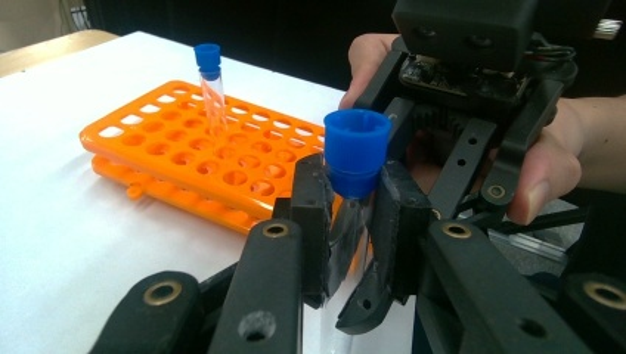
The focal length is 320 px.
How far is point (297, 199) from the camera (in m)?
0.080
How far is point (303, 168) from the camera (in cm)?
9.9
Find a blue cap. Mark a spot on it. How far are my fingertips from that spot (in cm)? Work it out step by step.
Where the fingertips would meet: pixel (341, 195), depth: about 11.2 cm
Blue cap: pixel (350, 177), depth: about 9.3 cm
Ahead = object depth - fingertip depth = 9.3 - 11.2 = -1.9 cm
Right of the fingertips: about 0.1 cm
Down from the fingertips: about -0.6 cm
Straight-line distance = sqrt(ahead^2 + right^2 + down^2) = sqrt((-1.9)^2 + 0.1^2 + (-0.6)^2) = 2.0 cm
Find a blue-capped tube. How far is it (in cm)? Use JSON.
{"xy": [207, 50], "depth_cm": 20.3}
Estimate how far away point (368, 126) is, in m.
0.099
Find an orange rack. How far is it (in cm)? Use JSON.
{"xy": [216, 173], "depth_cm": 23.9}
